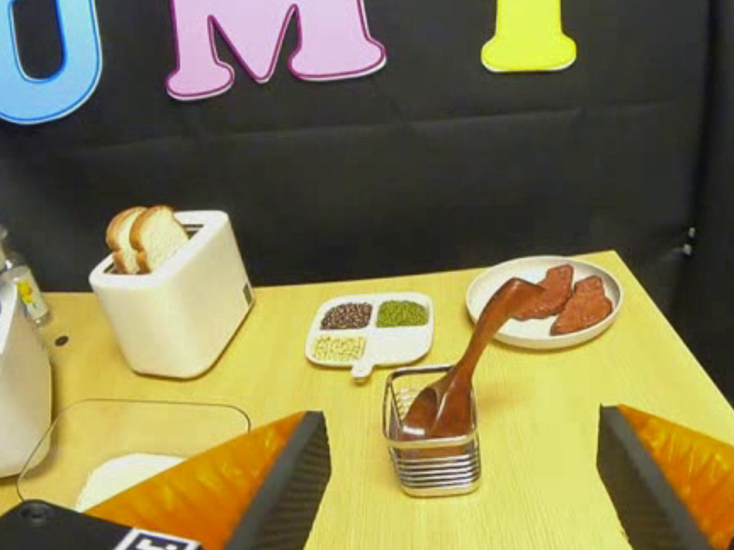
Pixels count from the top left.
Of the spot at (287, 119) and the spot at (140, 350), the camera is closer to the spot at (140, 350).
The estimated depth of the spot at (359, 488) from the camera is 0.464 meters.
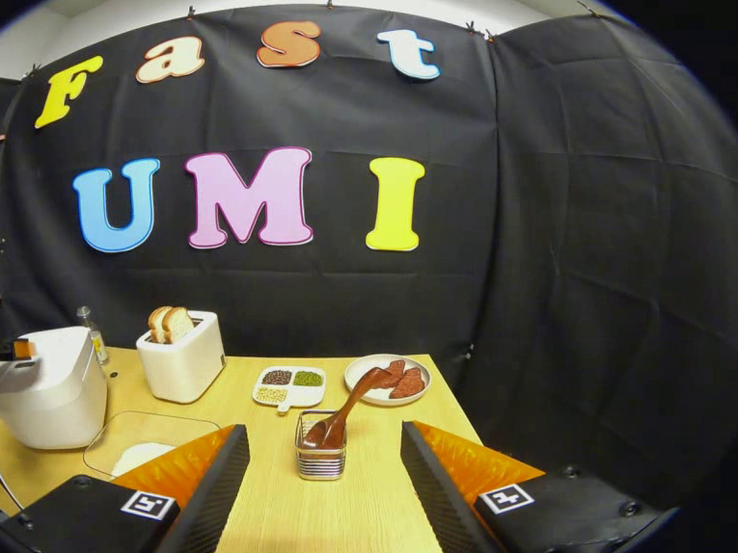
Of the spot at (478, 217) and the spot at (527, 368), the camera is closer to the spot at (527, 368).
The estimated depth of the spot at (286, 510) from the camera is 0.301 meters.
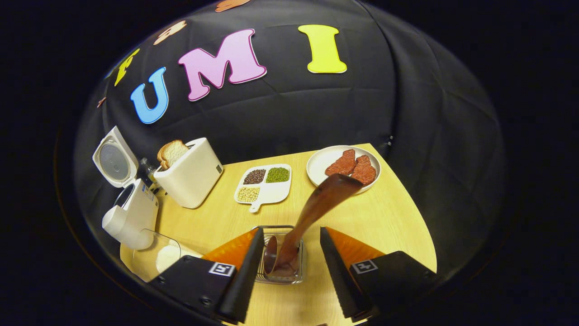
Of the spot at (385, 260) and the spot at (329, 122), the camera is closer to the spot at (385, 260).
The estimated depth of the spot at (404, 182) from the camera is 0.579 meters.
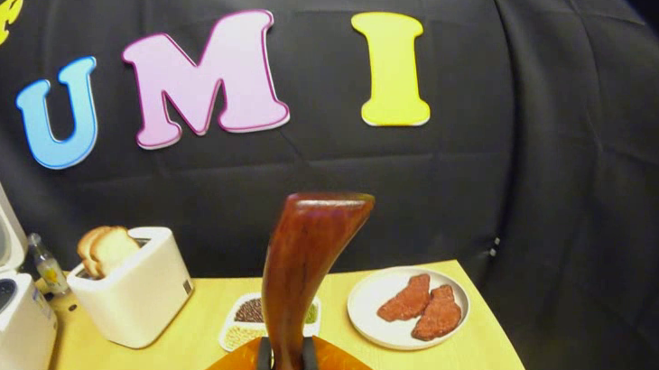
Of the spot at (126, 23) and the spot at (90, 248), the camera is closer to the spot at (90, 248).
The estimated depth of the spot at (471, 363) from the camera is 0.285 meters.
